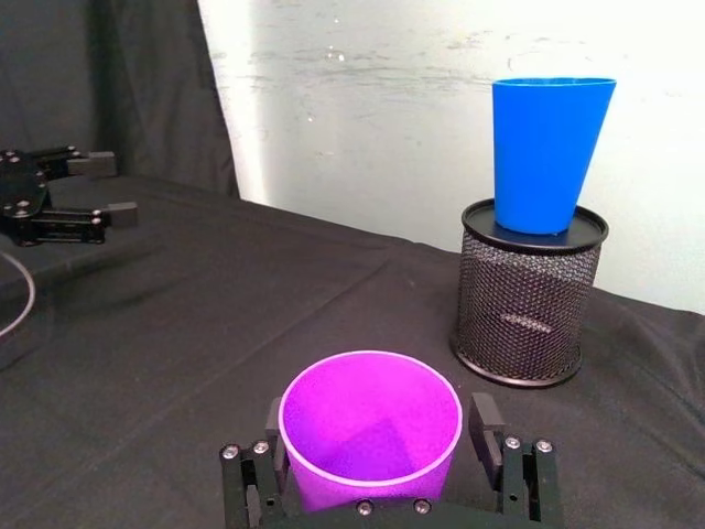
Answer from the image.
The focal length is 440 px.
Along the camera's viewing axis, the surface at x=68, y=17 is 69 centimeters out.
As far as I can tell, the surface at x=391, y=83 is 74 centimeters from the camera.
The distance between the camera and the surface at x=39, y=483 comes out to 22 centimeters.
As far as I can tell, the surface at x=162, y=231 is 53 centimeters from the camera.
